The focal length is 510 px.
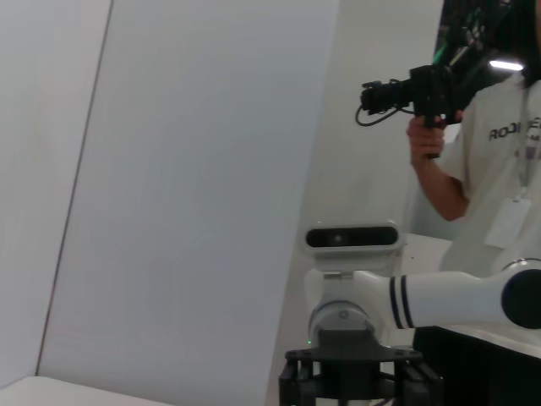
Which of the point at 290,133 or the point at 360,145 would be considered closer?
the point at 290,133

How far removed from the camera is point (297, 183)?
2.852ft

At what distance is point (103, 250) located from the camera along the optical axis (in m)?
0.86

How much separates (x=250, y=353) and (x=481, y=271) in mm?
462

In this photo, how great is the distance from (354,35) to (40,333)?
141.0 centimetres

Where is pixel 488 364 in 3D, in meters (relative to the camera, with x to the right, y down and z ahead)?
(0.428, 0.306, 0.997)

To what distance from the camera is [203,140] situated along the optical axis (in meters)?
0.87

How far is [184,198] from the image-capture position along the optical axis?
0.86 m

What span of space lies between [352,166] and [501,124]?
2.331 ft

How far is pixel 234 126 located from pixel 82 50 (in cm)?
26.4

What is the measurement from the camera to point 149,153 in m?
0.86

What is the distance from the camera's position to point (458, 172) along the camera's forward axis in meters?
1.15

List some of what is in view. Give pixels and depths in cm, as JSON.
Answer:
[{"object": "person", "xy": [499, 161], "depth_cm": 106.5}]

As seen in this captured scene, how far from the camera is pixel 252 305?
2.802 feet

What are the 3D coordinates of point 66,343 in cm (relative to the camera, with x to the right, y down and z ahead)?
(-32.7, 22.8, 85.7)

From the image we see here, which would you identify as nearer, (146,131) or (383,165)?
(146,131)

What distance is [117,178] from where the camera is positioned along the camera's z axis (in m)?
0.86
